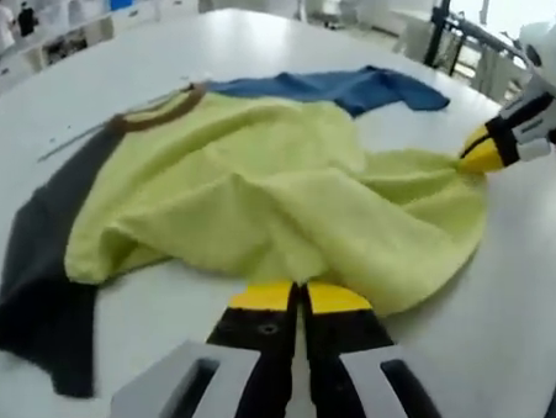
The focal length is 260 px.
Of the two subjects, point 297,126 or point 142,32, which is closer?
point 297,126

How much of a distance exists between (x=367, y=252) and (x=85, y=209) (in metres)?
0.227

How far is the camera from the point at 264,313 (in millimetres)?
91

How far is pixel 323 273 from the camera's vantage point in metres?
0.123

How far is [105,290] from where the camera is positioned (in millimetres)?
153

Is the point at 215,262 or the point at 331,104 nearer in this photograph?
the point at 215,262

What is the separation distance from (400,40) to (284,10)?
1105 millimetres

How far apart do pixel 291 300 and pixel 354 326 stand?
0.031 meters

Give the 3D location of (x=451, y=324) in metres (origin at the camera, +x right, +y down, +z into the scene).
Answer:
(0.118, 0.087, 0.141)

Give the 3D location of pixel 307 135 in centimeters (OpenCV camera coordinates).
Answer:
(3.0, -7.6, 26.0)

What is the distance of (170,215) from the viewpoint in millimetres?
156

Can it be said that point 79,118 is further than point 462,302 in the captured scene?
Yes

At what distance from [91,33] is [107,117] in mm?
4258

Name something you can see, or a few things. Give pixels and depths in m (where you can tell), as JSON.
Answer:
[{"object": "blue sleeve", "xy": [349, 89], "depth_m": 0.332}, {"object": "dark grey sleeve", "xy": [41, 276]}, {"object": "yellow garment", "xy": [263, 190], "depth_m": 0.138}, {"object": "brown collar", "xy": [158, 110], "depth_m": 0.289}, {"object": "round white table", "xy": [263, 37], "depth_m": 0.514}]

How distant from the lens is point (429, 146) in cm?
27.1

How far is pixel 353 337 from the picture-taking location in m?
0.074

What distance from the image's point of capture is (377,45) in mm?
2965

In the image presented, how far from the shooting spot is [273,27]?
58.9 centimetres
